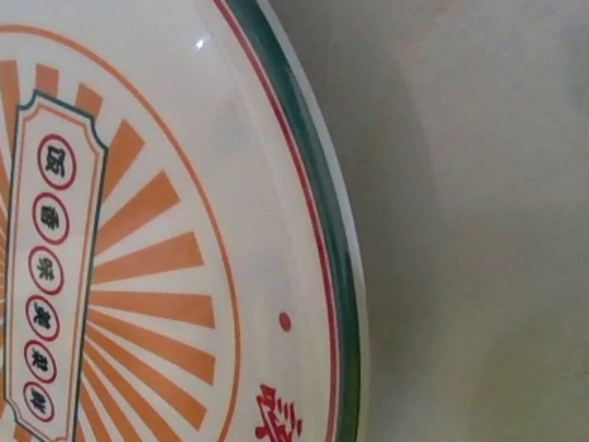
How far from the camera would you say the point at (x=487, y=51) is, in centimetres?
About 8.1 centimetres from the camera.
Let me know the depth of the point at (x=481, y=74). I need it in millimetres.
About 82 millimetres.
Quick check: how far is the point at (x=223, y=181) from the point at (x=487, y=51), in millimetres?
Around 47 millimetres, point to point.
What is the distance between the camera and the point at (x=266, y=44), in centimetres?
Somewhere near 8.5 centimetres.
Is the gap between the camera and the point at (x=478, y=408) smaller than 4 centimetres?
no
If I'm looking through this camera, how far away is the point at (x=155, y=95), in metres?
Around 0.106 metres.
